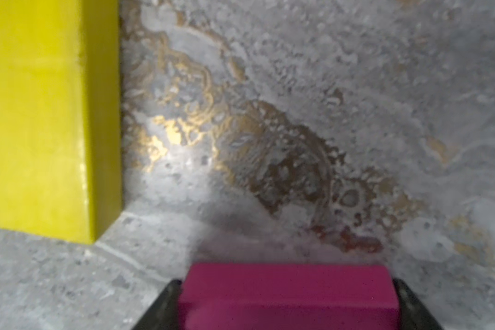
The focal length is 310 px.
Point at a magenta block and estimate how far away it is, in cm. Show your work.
Location: (273, 322)
Opposite edges: (180, 321), (398, 325)
Span in the image = √((398 - 180)² + (325 - 321)²) = 218 px
Real span ≈ 5.9 cm
Depth = focal length × real span / span in the image = 310 × 5.9 / 218 = 8.4 cm
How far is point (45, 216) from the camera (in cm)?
8.1
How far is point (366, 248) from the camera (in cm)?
9.4
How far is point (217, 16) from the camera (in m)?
0.078
